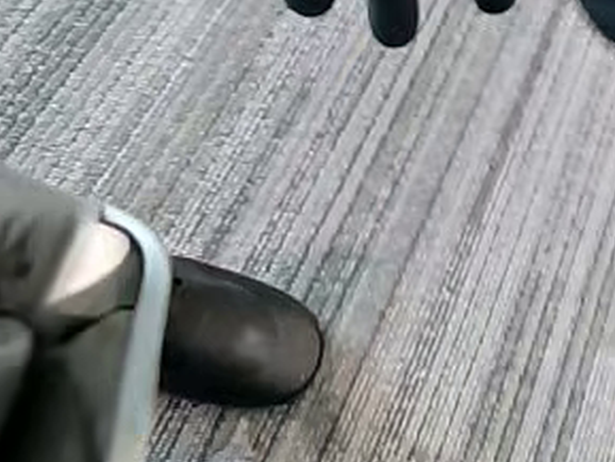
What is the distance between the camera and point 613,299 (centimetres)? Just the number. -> 41.0
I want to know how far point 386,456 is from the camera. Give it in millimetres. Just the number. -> 382
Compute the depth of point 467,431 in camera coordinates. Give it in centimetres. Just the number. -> 38.7
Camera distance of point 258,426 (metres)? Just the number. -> 0.382
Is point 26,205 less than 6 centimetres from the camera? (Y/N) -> N
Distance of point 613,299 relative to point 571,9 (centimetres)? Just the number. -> 22.5
